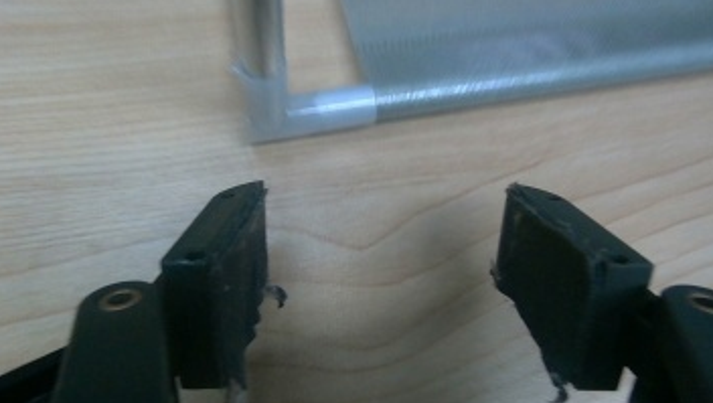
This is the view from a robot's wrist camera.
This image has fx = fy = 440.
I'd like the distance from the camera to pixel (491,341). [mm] 107
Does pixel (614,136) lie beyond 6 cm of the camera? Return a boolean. True
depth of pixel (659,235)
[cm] 12.3
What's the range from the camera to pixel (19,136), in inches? 4.6
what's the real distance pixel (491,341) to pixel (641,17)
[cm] 12.4
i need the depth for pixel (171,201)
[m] 0.114
